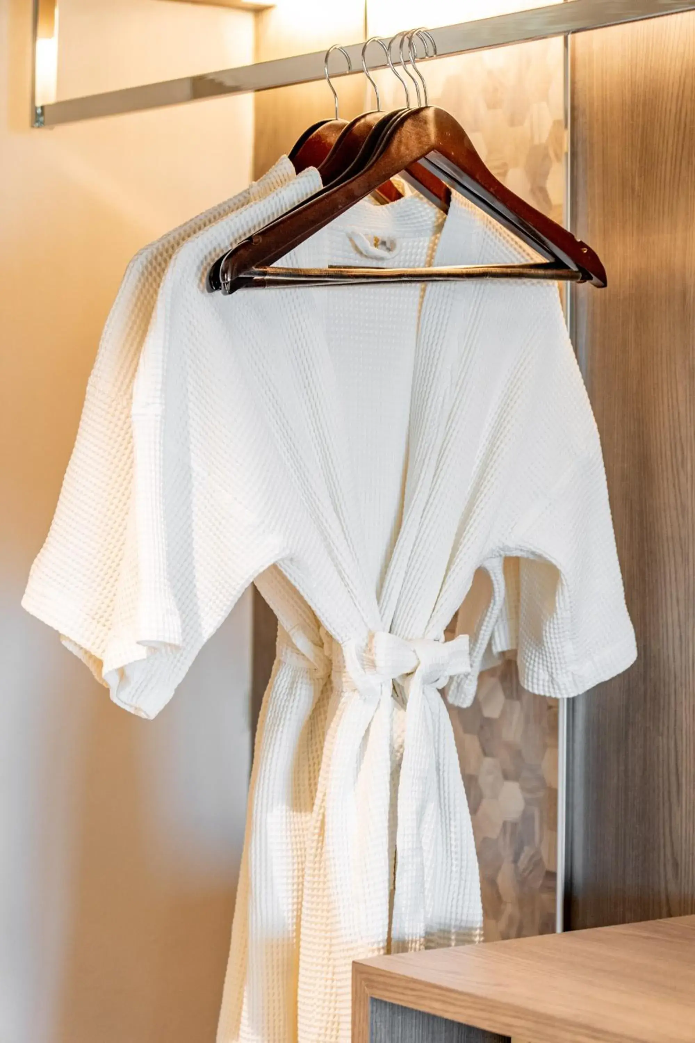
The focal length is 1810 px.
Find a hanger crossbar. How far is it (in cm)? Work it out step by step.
Pixel: (403, 274)
Endpoints: (222, 287), (578, 271)
Span in pixels = sqrt((578 - 222)^2 + (287 - 271)^2) = 356 px
True span ≈ 40.0 cm
Distance from the camera = focal length * true span / span in pixels = 1810 * 40.0 / 356 = 203.4 cm
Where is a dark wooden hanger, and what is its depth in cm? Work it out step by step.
Pixel: (395, 160)
Endpoints: (226, 253), (586, 244)
Span in pixels = sqrt((586 - 226)^2 + (253 - 244)^2) = 360 px
True span ≈ 39.4 cm
Distance from the camera = focal length * true span / span in pixels = 1810 * 39.4 / 360 = 198.1 cm
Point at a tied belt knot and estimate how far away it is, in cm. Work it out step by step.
Pixel: (396, 662)
Endpoints: (332, 666), (469, 658)
Span in pixels = sqrt((469 - 332)^2 + (666 - 658)^2) = 137 px
True span ≈ 15.7 cm
Distance from the camera = focal length * true span / span in pixels = 1810 * 15.7 / 137 = 207.4 cm
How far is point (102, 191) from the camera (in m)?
2.63
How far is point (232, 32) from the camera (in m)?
2.79
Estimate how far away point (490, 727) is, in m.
2.48
